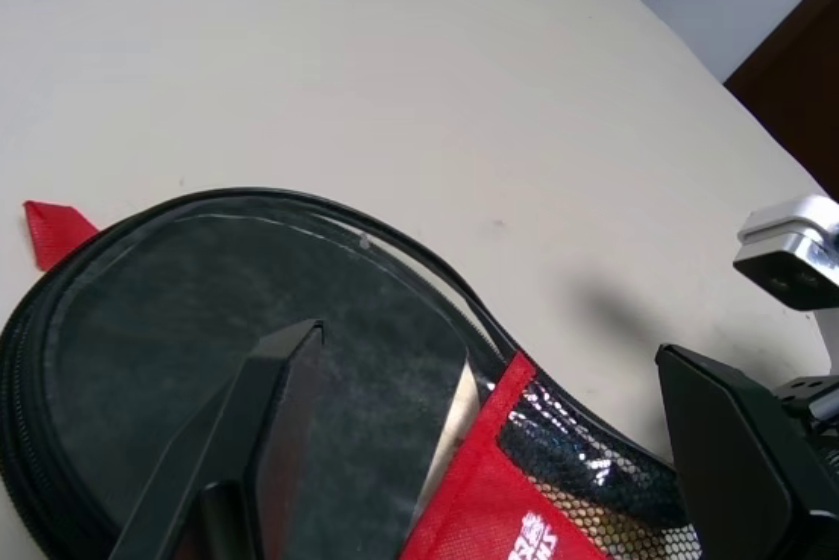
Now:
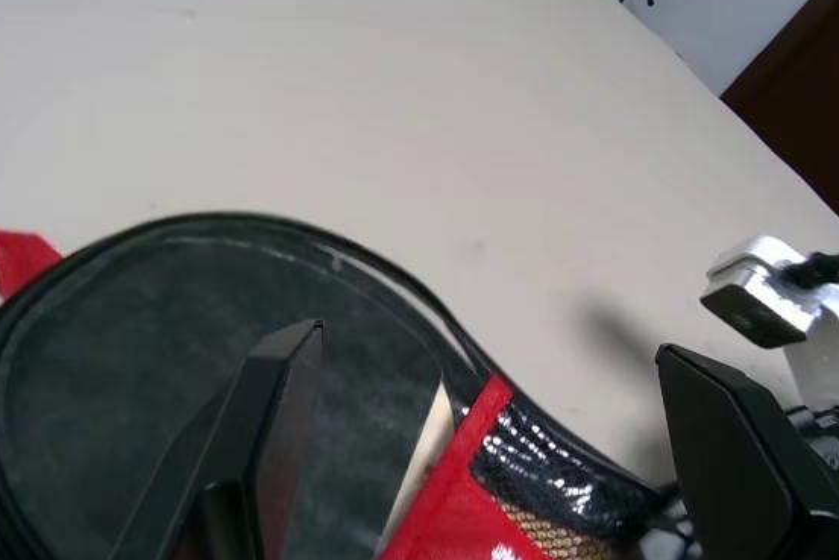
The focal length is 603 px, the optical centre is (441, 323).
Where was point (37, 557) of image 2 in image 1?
[94, 518]
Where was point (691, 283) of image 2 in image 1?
[700, 267]
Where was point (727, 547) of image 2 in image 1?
on the gripper
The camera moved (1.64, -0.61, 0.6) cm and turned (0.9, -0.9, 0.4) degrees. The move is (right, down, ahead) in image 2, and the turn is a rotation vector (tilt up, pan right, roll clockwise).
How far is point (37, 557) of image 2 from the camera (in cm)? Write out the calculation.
Same point in image 1: (94, 518)
Lens distortion: small
Without the rotation = (94, 518) rotated by (-0.9, 0.9, -0.4) degrees = (106, 529)
Disparity in x = 106 - 37 = 69 px
Pixels from centre = 106 - 441 = -335 px
Depth = (focal length * move right - pixels from centre * move ahead) / disparity = (603 * 1.64 - (-335) * 0.6) / 69 = (988.92 - (-201)) / 69 = 1189.92 / 69 = 17.2 cm
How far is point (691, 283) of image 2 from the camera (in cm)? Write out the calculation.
Same point in image 1: (700, 267)
Lens distortion: small
Without the rotation = (700, 267) rotated by (-0.9, 0.9, -0.4) degrees = (711, 274)
Disparity in x = 711 - 691 = 20 px
Pixels from centre = 711 - 441 = 270 px
Depth = (focal length * move right - pixels from centre * move ahead) / disparity = (603 * 1.64 - 270 * 0.6) / 20 = (988.92 - 162) / 20 = 826.92 / 20 = 41.3 cm
